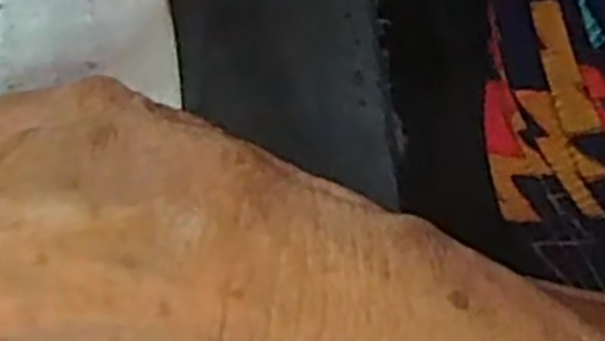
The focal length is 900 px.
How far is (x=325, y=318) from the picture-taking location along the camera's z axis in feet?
0.584

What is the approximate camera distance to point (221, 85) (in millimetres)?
233

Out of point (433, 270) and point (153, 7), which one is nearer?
point (433, 270)

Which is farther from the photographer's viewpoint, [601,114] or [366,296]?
[601,114]

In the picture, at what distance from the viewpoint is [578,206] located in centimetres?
31.5

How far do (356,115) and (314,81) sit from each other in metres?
0.014

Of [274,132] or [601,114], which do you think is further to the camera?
[601,114]

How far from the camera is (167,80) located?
232 millimetres

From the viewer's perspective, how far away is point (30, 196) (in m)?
0.168

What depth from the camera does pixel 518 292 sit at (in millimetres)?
185

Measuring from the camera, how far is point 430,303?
0.588 feet

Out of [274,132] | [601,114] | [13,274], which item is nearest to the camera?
[13,274]

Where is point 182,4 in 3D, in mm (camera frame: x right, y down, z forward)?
(-32, -44, 237)

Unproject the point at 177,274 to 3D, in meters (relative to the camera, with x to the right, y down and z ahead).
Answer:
(-0.024, 0.020, 0.171)

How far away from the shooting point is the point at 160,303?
172 millimetres

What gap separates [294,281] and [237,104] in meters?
0.070

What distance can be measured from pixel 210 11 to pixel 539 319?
0.115 metres

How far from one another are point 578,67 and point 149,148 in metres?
0.171

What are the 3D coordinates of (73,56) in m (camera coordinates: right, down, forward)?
(-0.063, -0.031, 0.245)

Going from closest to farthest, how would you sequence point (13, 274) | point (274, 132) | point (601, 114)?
1. point (13, 274)
2. point (274, 132)
3. point (601, 114)

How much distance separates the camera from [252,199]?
175 millimetres
